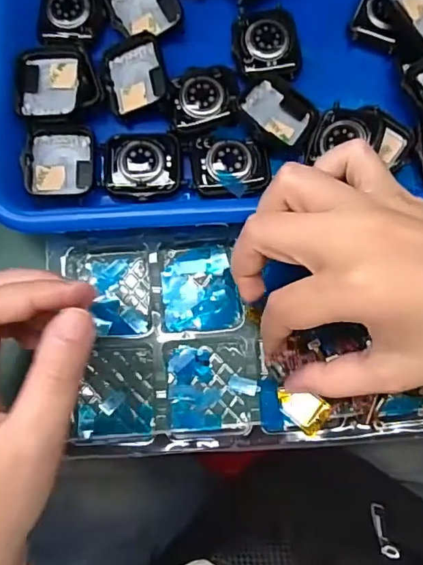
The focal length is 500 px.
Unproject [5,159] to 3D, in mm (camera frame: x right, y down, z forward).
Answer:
(-106, -64, 262)

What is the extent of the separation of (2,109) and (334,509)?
32.3 cm

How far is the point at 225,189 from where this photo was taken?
0.27 m

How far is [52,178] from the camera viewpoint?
0.900 feet

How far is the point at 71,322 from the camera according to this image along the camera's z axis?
0.19 metres

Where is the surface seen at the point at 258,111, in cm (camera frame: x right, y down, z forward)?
(2.6, -9.4, 27.2)

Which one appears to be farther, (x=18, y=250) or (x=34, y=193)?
(x=18, y=250)

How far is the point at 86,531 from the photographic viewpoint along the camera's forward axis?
455 mm

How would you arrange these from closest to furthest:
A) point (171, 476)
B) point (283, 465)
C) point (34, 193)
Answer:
1. point (34, 193)
2. point (283, 465)
3. point (171, 476)

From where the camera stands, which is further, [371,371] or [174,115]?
[174,115]

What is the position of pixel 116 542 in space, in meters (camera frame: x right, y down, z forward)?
(-0.084, 0.232, 0.453)

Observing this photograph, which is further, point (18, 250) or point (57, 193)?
point (18, 250)

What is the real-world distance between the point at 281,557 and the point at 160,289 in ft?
0.64

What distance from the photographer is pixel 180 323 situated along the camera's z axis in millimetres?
274

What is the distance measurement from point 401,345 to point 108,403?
0.15 metres

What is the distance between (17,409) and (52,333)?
31mm

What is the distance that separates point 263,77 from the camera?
275mm

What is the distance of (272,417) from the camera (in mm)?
265

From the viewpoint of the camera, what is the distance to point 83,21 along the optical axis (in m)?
0.29

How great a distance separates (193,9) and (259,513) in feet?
1.06

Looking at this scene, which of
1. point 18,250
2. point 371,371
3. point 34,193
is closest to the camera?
point 371,371

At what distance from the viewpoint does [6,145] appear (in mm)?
263
